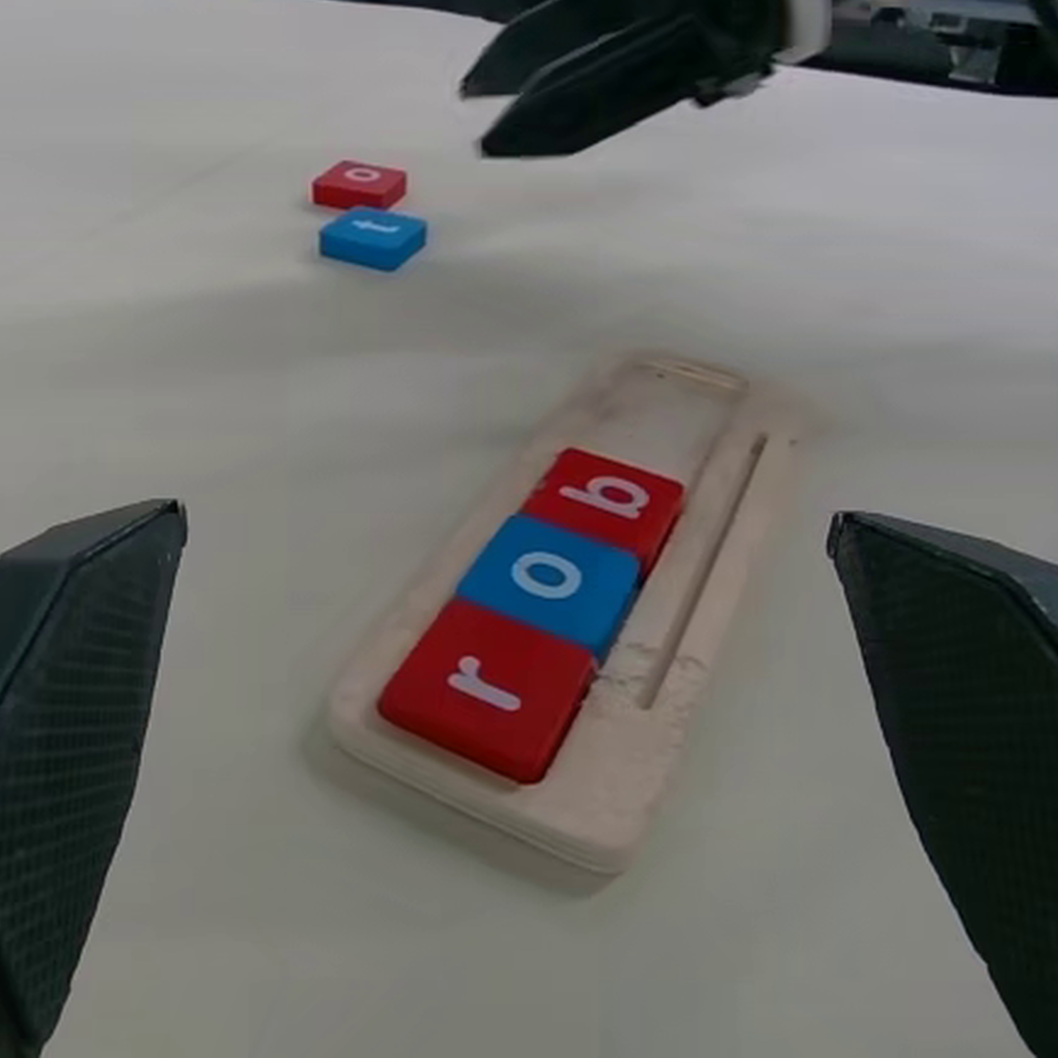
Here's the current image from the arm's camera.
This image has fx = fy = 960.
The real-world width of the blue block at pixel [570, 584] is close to 3cm.
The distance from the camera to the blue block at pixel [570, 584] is 19cm.
